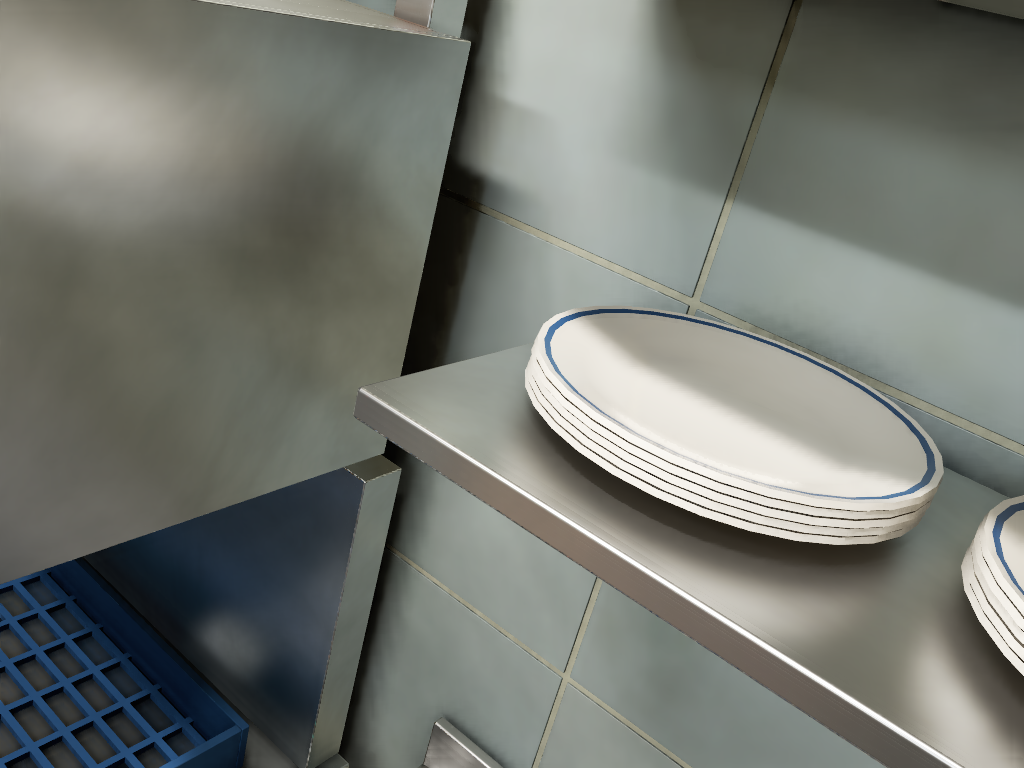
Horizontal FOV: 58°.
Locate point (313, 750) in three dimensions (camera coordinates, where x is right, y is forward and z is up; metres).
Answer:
(-0.215, 1.002, -0.397)

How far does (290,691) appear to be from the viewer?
99.8cm

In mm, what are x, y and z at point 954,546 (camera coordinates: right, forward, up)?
(245, 513, -90)

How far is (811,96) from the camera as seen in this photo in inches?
24.75

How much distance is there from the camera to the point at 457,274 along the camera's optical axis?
2.791 feet

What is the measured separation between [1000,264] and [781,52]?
0.668 feet

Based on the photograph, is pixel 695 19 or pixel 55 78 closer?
pixel 55 78

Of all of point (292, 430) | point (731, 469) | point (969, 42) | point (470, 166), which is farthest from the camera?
point (470, 166)

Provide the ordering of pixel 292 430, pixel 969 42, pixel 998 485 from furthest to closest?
pixel 292 430
pixel 998 485
pixel 969 42

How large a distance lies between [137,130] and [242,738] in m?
0.699

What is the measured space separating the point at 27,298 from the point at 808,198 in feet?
1.631

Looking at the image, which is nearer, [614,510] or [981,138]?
[614,510]

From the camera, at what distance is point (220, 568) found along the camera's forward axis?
3.401 feet

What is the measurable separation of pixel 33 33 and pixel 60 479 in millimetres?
264

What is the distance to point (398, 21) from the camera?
69.0 centimetres

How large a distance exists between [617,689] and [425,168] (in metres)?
0.482

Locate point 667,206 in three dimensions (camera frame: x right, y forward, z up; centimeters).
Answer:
(11.9, 70.9, 13.6)

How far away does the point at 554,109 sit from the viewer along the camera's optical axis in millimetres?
755

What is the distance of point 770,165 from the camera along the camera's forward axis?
65.5 cm

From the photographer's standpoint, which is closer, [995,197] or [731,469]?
[731,469]

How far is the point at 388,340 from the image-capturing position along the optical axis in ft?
2.500

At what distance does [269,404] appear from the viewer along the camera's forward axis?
686mm

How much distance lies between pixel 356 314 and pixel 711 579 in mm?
390
